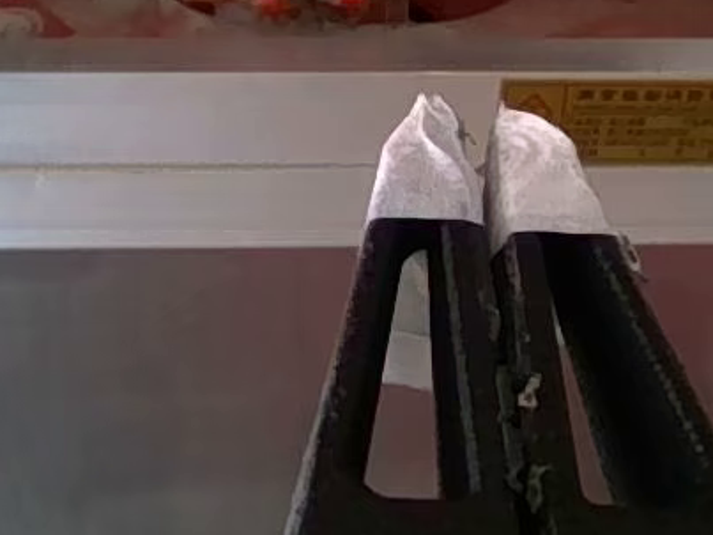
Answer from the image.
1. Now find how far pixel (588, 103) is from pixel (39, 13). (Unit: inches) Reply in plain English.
In the real scene, pixel (39, 13) and pixel (588, 103) are separated by 8 inches, point to point.
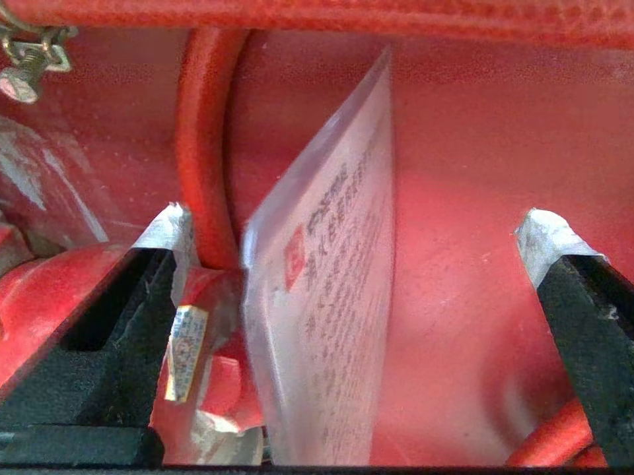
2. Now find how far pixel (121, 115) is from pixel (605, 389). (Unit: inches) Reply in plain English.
In the real scene, pixel (605, 389) and pixel (121, 115) are separated by 9 inches, point to point.
